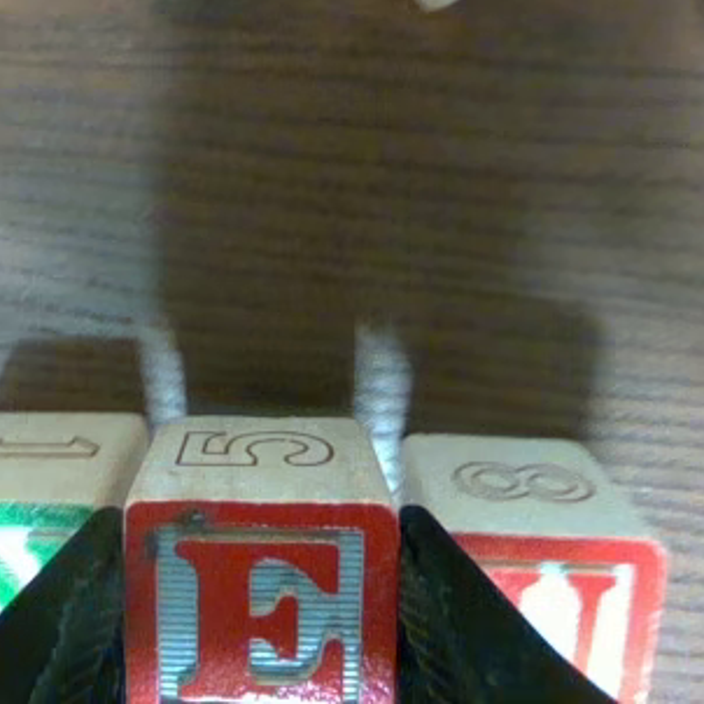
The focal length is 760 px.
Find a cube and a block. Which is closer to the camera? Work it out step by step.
Cube: at (38, 467), depth: about 10.8 cm
Block: at (259, 518), depth: about 8.2 cm
Comparison: 8.2 < 10.8
Closer: block
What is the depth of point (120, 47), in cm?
11.4
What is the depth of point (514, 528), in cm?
9.7
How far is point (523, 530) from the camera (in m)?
0.096
